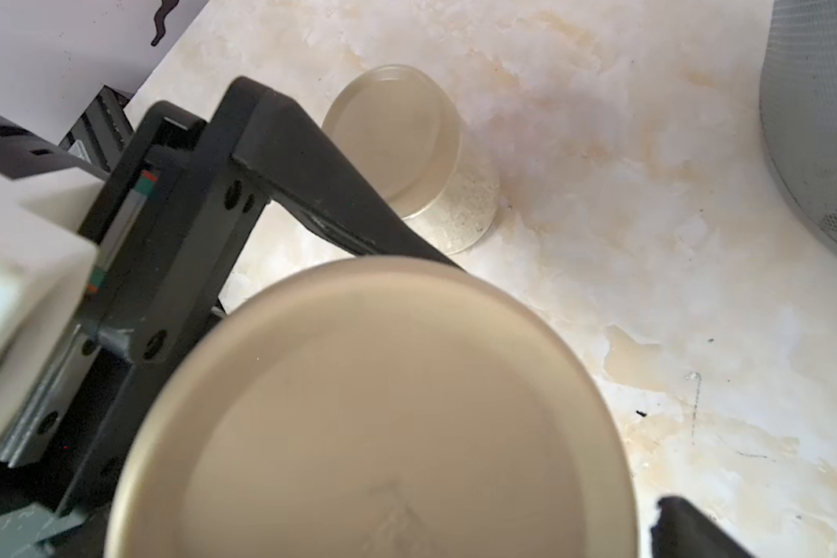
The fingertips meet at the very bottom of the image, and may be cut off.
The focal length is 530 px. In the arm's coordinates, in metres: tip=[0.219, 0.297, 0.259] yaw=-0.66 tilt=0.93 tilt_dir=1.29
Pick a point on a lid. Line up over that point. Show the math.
Lid: pixel (370, 498)
Going straight down, the gripper lands at: (398, 536)
Offset right in the picture: about 0.000 m
Offset up in the picture: about 0.006 m
Picture right, in the arm's axes = (cos(yaw), sin(yaw)) = (cos(-0.66), sin(-0.66)) = (0.790, -0.613)
Picture up, in the arm's axes = (-sin(yaw), cos(yaw)) = (0.613, 0.790)
Move = offset right * picture right + offset up * picture up = 0.000 * (0.790, -0.613) + 0.006 * (0.613, 0.790) = (0.004, 0.005) m
Target = tip + move = (0.219, 0.297) + (0.004, 0.005) = (0.223, 0.302) m
Distance to move = sqrt(0.004^2 + 0.005^2) = 0.006 m
Lined up already (within 0.02 m)? 0.006 < 0.02, so yes
